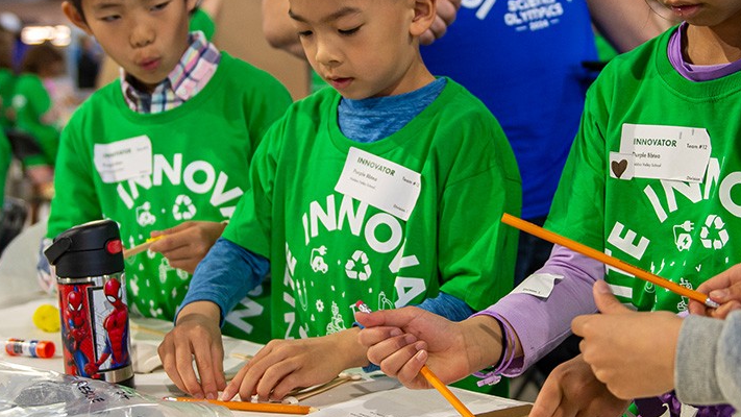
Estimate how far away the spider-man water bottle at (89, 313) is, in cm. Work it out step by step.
Opposite edges: (85, 222), (111, 383)
Actual size ≈ 21.8 cm
Apparent size = √((111 − 85)² + (383 − 222)²) = 163 px
Focal length ≈ 1090 px
Distance from the camera = focal length × actual size ÷ apparent size = 1090 × 21.8 ÷ 163 = 145.8 cm
